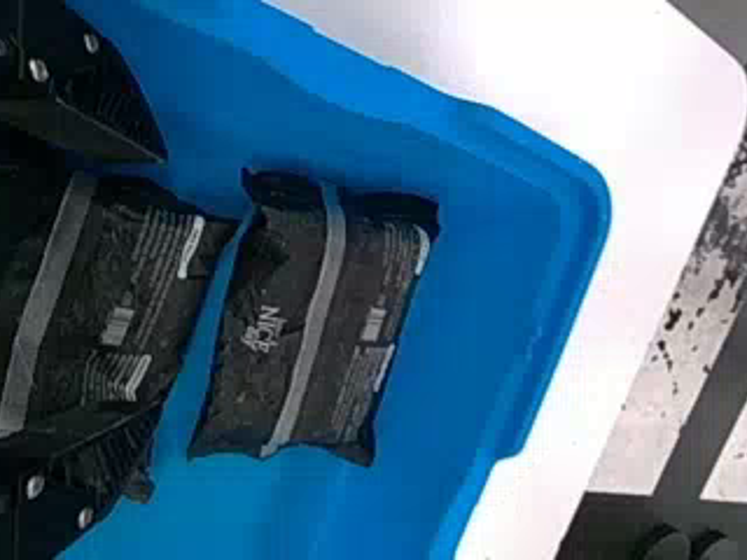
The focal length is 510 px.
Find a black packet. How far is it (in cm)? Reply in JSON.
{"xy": [334, 246], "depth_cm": 18.9}
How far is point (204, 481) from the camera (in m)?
0.24
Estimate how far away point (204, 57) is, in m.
0.14
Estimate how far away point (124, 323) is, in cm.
17.4
